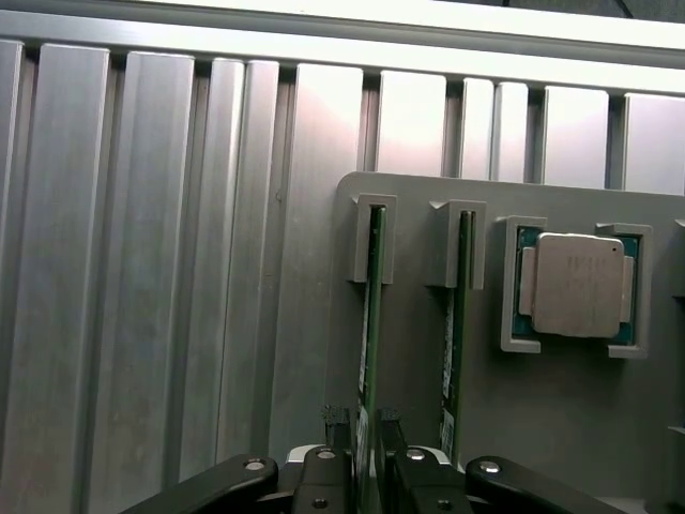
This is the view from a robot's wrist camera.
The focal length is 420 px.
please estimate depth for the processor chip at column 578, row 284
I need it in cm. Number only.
17.6
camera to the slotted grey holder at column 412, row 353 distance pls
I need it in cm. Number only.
18.8
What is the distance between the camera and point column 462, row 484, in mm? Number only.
86
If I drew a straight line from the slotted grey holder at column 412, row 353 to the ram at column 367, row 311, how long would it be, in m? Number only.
0.031
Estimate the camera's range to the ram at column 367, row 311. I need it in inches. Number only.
7.0
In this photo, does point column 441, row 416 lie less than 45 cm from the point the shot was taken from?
yep
